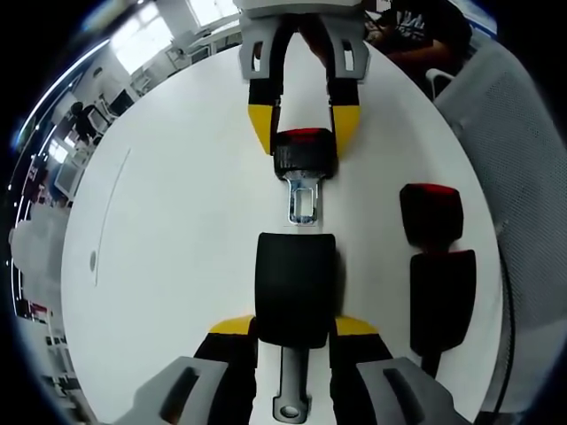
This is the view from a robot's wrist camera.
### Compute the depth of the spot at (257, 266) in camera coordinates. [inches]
Close to 4 in.

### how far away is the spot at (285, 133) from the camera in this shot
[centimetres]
It's roughly 15 cm from the lens.

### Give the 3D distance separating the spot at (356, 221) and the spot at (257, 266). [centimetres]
8 cm

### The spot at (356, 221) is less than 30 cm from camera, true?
Yes.

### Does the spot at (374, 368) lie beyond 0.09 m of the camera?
No.

